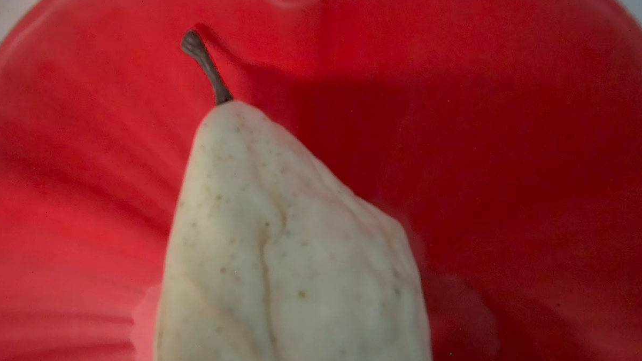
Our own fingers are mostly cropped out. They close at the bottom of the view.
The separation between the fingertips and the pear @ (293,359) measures 4.1 cm.
